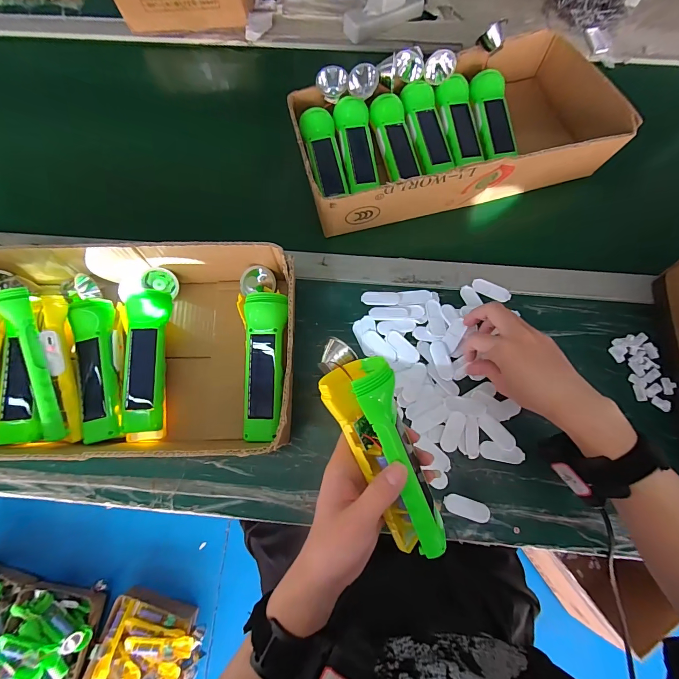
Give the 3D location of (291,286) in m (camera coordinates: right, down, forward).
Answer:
(-0.051, -0.057, 0.366)

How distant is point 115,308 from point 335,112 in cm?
40.7

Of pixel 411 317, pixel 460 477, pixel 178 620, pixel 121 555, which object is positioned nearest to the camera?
pixel 460 477

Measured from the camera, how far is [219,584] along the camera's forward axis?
40.52 inches

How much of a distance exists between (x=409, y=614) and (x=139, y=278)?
495 mm

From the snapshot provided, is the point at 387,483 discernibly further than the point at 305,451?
No

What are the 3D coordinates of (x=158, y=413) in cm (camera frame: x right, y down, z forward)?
(-20.7, 8.5, 39.0)

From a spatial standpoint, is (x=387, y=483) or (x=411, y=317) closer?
(x=387, y=483)

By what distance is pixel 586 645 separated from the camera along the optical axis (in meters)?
0.89

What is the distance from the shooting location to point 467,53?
1.634 feet

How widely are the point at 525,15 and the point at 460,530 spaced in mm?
826

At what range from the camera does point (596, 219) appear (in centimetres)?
102.2

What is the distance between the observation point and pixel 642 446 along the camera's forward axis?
0.29 meters

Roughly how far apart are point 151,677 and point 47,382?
96.8cm

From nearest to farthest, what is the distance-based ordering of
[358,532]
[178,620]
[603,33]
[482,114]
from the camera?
[358,532], [482,114], [603,33], [178,620]

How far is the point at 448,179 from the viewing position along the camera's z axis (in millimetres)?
419

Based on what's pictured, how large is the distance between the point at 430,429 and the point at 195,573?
106.0 cm

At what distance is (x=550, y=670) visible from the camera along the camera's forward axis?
1.044 feet

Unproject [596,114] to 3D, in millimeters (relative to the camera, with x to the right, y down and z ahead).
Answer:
(356, -313, 472)

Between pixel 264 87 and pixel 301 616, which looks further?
pixel 264 87

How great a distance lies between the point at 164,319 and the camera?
0.41m

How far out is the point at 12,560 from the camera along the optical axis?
1.07 m

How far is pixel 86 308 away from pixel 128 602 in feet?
3.25
